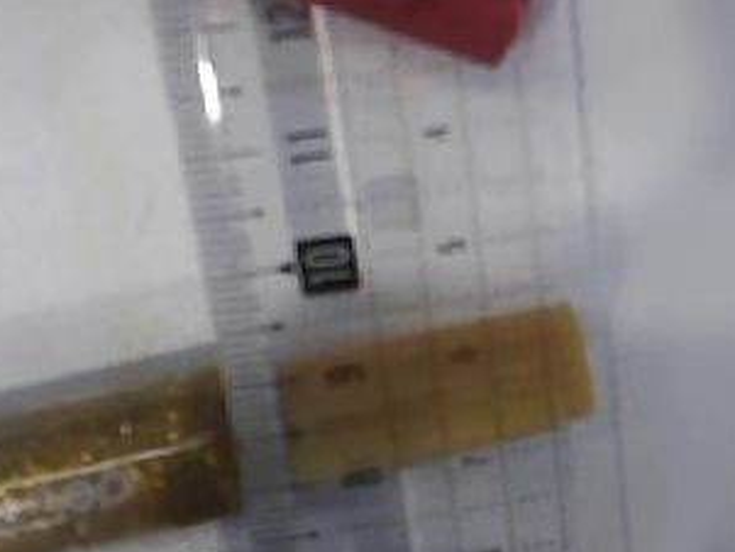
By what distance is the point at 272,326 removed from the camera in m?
0.119

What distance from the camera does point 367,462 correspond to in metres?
0.113

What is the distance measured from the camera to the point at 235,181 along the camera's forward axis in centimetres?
11.7

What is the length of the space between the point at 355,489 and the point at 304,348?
15 mm

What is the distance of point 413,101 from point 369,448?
0.033 metres

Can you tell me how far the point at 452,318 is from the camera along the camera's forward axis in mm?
120

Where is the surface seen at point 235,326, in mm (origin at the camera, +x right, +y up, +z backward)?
(-13, -5, -119)

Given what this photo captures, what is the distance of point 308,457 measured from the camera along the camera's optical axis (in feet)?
0.367

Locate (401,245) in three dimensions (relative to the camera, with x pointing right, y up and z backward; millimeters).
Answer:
(3, 3, -118)

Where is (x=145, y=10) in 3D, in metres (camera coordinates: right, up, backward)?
(-0.020, 0.024, -0.114)

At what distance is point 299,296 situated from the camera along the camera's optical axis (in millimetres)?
119

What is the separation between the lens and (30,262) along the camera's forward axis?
119mm

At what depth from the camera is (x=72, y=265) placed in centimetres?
11.9

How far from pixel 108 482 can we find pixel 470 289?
3.9cm

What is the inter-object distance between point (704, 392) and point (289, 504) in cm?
4.5

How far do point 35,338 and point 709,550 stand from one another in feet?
0.242

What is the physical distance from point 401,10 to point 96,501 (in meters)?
0.052

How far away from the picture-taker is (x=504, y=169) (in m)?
0.117
